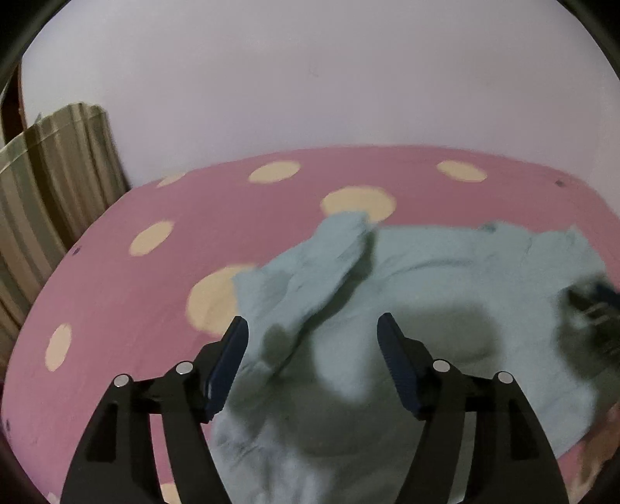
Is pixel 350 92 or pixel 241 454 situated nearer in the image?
pixel 241 454

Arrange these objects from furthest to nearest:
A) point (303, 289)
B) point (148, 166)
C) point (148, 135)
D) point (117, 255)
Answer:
point (148, 166) → point (148, 135) → point (117, 255) → point (303, 289)

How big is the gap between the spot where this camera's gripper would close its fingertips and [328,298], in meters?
0.045

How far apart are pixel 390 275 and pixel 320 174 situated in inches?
12.00

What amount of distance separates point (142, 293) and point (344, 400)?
29.9cm

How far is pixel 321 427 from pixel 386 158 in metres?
0.491

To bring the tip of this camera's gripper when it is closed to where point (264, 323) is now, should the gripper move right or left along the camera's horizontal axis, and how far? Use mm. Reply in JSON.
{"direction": "left", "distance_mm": 36}

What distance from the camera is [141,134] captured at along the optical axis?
1.826 feet

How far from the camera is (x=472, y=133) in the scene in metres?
0.463

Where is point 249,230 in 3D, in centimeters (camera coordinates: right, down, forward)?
(-9.2, -4.2, 33.4)

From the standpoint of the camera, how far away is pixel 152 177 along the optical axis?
67.0 cm

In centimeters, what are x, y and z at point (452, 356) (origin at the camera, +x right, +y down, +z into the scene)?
(9.4, 6.5, 13.0)

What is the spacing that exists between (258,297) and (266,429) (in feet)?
0.370

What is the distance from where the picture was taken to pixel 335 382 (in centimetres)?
13.7

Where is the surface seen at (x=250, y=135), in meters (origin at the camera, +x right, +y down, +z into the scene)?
(-0.167, -0.335, 0.565)

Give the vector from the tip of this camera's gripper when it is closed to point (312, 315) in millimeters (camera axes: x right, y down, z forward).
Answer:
(0, 6, 42)

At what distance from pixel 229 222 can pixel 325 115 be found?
373 millimetres

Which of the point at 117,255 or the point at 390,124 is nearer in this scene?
the point at 117,255

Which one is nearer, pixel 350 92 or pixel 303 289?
pixel 303 289

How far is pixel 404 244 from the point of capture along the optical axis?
205mm

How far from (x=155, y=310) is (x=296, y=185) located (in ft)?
1.006

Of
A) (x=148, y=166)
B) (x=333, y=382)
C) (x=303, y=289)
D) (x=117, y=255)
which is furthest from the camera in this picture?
(x=148, y=166)

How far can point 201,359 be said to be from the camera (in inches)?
3.01

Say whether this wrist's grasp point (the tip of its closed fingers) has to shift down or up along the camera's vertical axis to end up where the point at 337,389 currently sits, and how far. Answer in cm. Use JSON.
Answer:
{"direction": "down", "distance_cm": 4.7}

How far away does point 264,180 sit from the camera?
0.448 m

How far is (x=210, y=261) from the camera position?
11.71 inches

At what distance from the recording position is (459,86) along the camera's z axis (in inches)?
15.22
